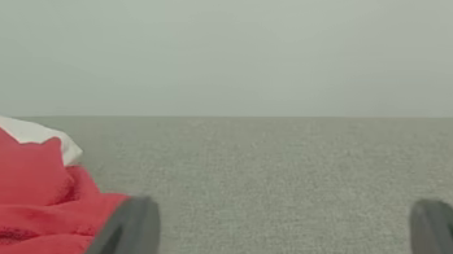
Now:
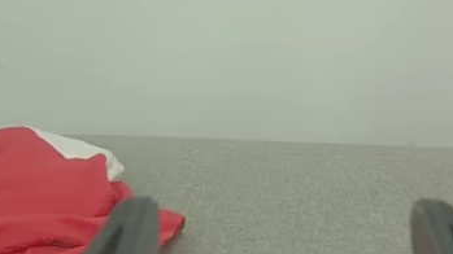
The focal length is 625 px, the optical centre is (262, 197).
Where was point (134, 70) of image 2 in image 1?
[93, 47]
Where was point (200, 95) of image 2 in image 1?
[163, 70]
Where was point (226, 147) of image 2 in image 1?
[190, 124]
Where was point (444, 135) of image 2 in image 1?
[414, 105]
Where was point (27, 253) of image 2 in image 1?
out of view
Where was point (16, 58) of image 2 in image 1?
out of view
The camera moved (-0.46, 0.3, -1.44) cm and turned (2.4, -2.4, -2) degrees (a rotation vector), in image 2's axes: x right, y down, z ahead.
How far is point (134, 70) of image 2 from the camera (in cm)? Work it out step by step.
Match in image 1: (93, 47)
Lens distortion: small
Without the rotation = (93, 47) rotated by (-2.4, 2.4, 2) degrees = (127, 71)
Parallax in x = 127 - 134 = -7 px, too small to triangulate
Depth by eye: about 65.7 cm
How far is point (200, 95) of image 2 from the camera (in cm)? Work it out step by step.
Match in image 1: (163, 70)
Lens distortion: small
Without the rotation = (163, 70) rotated by (-2.4, 2.4, 2) degrees = (194, 95)
Parallax in x = 194 - 200 = -6 px, too small to triangulate
Depth by eye: about 66.8 cm
